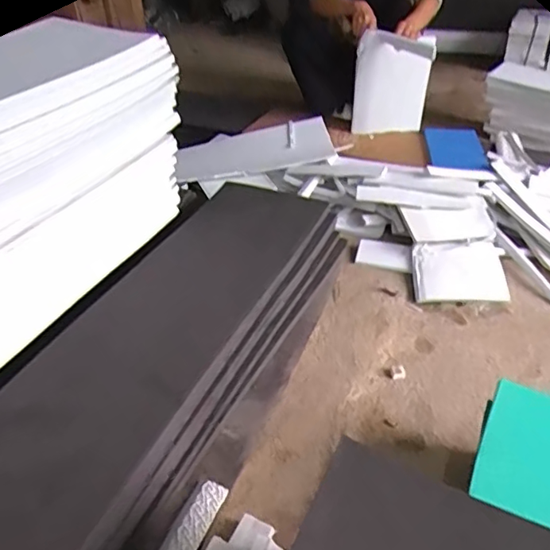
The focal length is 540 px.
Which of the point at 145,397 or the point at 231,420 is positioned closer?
the point at 145,397

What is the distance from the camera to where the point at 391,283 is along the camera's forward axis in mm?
1166

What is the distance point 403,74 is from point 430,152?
21.3cm

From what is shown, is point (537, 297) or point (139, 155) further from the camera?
point (537, 297)

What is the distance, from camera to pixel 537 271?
1.16m

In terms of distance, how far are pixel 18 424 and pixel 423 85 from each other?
122.2cm

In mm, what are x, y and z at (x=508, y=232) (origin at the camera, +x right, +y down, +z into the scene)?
(534, -97, 1224)

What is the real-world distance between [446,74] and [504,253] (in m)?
1.02

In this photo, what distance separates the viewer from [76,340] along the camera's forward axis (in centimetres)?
85.8

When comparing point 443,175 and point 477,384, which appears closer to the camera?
point 477,384

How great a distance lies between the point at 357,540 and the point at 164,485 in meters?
0.32

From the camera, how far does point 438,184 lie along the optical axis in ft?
4.21

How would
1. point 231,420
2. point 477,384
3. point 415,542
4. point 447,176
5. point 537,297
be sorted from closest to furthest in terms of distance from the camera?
point 415,542, point 231,420, point 477,384, point 537,297, point 447,176

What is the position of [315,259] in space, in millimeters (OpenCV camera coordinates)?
(88, -33, 1150)

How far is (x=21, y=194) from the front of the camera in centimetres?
77.4

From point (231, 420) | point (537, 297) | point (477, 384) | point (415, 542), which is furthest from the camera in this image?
point (537, 297)

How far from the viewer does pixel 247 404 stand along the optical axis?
90.1 centimetres

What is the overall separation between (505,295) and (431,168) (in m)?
0.37

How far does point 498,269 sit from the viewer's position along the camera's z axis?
3.823 ft

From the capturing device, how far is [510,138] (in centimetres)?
140.8

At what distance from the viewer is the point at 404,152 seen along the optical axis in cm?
151.2

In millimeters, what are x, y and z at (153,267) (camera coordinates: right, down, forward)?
(-223, -14, 985)

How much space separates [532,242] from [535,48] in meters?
1.06
